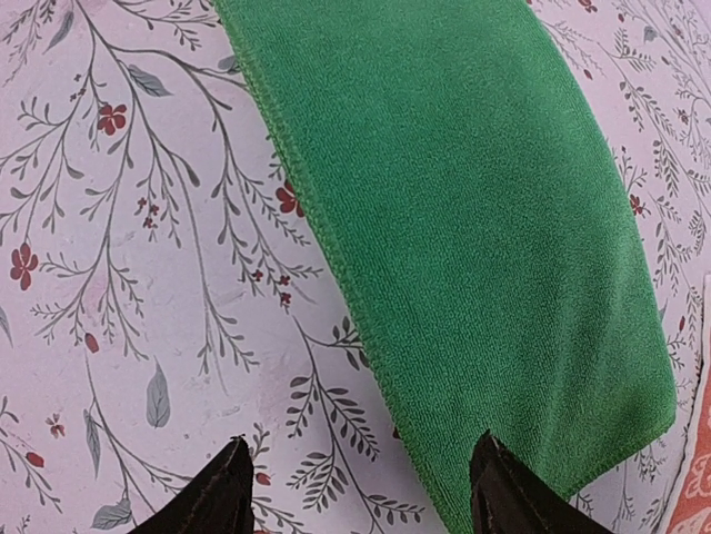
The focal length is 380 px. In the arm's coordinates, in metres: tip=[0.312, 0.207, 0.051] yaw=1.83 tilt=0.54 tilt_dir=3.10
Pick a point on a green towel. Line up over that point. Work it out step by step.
Green towel: at (442, 149)
Spot straight below the gripper: (341, 410)
Gap right in the image ≈ 0.041 m
Gap up in the image ≈ 0.101 m
Image right, in the arm's axes = (cos(yaw), sin(yaw)) = (cos(1.83), sin(1.83)) = (-0.256, 0.967)
Image up, in the arm's axes = (-sin(yaw), cos(yaw)) = (-0.967, -0.256)
Move = gap right * image right + gap up * image up = 0.041 * (-0.256, 0.967) + 0.101 * (-0.967, -0.256) = (-0.108, 0.014) m
Target = tip + move = (0.312, 0.207) + (-0.108, 0.014) = (0.204, 0.221) m
Distance to move = sqrt((-0.108)^2 + 0.014^2) = 0.109 m
Lined up before moving (within 0.02 m)? 0.109 >= 0.02, so no
